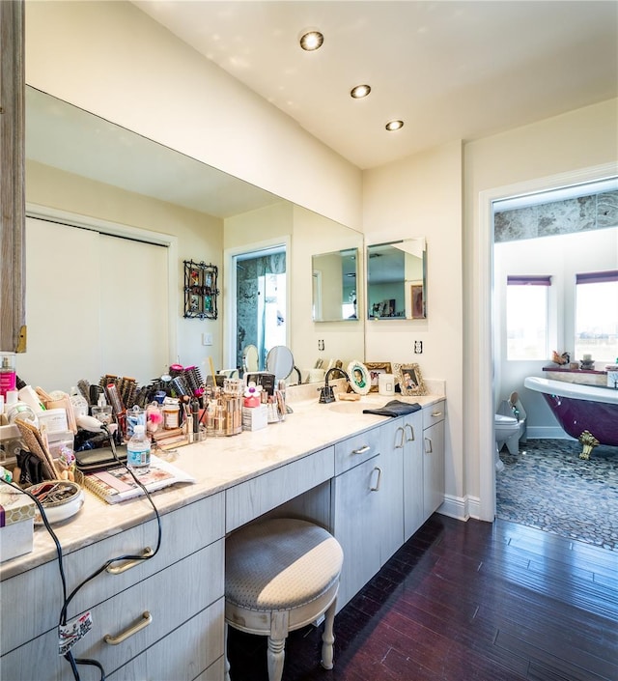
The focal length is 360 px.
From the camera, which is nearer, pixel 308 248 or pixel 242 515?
pixel 242 515

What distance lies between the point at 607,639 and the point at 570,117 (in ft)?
8.89

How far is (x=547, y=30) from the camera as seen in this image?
1572 mm

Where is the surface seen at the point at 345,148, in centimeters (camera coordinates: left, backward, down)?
(-26, -257, -139)

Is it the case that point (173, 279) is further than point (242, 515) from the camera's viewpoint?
Yes

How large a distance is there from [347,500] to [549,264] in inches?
177

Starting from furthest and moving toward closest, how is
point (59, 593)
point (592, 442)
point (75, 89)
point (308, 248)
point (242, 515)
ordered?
point (592, 442) > point (308, 248) > point (75, 89) > point (242, 515) > point (59, 593)

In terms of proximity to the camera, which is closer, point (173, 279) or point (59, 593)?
point (59, 593)

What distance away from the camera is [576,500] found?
272 cm

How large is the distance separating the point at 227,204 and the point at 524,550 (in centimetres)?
259

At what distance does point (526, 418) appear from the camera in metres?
4.37

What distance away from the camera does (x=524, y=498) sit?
9.05 ft

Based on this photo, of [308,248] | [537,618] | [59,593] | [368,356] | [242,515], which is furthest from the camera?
[368,356]

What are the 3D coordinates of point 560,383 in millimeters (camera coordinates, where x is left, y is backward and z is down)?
(-3014, -4258, 509)

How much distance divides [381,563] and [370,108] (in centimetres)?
253

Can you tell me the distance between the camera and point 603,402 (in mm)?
3627

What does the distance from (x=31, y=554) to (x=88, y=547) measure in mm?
99

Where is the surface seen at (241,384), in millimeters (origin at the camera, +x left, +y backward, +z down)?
(319, -1690, 211)

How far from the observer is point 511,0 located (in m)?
1.43

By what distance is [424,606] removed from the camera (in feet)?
5.44

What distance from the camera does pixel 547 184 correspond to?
2234 millimetres

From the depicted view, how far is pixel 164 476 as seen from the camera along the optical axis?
98 centimetres

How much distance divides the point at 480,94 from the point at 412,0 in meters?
0.79
